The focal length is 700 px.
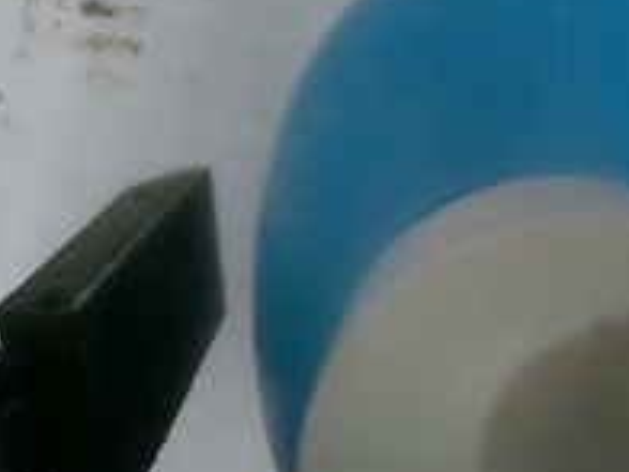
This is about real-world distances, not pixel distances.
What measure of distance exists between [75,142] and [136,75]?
1.21 inches

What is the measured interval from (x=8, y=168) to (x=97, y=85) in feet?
0.14

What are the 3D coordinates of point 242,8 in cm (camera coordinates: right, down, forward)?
(-2.2, -7.0, 21.4)

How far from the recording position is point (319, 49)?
211mm

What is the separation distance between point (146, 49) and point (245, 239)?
68 millimetres

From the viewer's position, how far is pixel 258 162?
0.745 feet

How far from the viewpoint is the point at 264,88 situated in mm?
219

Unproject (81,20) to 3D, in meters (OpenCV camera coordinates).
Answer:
(-0.072, -0.068, 0.223)

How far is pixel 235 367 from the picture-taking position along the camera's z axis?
247mm

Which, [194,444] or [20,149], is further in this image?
[194,444]

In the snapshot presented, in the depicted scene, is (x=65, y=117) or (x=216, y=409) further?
(x=216, y=409)

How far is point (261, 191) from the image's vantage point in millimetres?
229

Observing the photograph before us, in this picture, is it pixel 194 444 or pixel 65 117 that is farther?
pixel 194 444

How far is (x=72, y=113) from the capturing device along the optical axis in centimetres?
23.2

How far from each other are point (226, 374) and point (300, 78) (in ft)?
0.34

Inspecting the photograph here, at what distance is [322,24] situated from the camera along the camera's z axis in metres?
0.21

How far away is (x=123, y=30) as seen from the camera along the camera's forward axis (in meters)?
0.22

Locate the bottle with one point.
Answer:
(531, 123)
